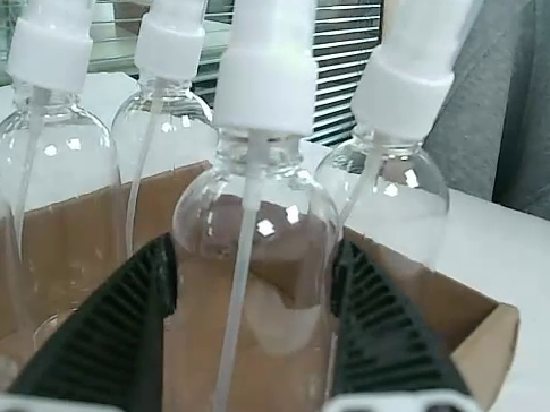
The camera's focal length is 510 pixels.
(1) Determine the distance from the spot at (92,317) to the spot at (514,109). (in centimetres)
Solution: About 34.8 centimetres, straight-line.
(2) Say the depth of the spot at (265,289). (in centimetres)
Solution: Somewhere near 12.4 centimetres.
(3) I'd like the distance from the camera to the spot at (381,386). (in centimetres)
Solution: It's roughly 8.6 centimetres from the lens.
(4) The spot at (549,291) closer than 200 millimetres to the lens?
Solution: no
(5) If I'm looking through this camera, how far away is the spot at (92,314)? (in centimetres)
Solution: Roughly 10.1 centimetres from the viewpoint.
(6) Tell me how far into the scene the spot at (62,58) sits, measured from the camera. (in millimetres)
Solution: I'd say 148 millimetres.
